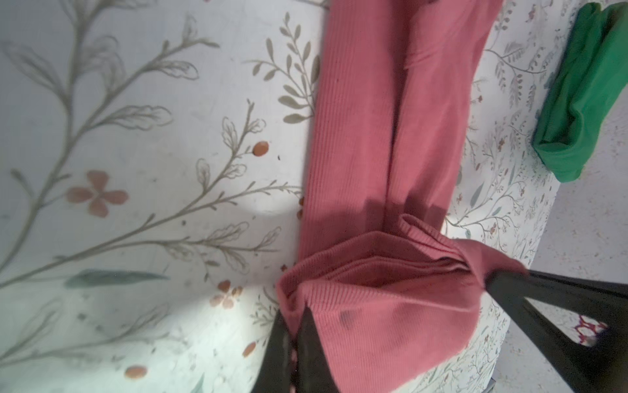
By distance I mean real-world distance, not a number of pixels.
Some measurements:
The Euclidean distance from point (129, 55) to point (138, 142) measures 1.0 inches.
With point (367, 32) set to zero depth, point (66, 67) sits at -1.7 inches.
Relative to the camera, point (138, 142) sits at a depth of 2.9 inches.
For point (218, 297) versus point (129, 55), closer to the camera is point (129, 55).
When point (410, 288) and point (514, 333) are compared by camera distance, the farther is point (514, 333).
